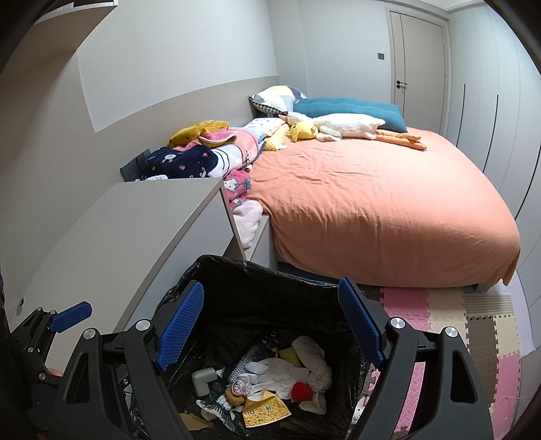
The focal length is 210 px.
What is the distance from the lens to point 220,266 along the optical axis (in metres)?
0.365

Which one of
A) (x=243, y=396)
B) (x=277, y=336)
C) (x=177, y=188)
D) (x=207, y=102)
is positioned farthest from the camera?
(x=207, y=102)

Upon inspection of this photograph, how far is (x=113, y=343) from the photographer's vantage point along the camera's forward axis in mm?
61

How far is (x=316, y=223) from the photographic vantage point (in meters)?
0.823

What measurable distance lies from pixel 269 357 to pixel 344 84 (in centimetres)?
293.0

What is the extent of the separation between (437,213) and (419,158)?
554 millimetres

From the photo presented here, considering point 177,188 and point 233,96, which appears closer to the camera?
point 177,188

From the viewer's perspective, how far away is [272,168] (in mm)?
1076

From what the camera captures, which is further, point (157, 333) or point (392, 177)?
point (392, 177)

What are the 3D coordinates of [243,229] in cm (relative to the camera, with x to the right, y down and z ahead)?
(-9.7, 0.7, 74.0)

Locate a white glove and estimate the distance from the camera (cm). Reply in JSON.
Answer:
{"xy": [270, 370], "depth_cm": 36.5}

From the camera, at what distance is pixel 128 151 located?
2.078 feet

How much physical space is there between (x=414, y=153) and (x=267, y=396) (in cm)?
150.3

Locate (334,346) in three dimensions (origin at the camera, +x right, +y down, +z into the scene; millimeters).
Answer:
(119, 221, 328)

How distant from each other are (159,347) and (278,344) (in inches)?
16.26

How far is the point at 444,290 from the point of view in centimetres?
83.2

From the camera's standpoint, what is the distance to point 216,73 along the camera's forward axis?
3.497 feet

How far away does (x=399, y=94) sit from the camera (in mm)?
1948

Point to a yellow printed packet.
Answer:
(265,411)
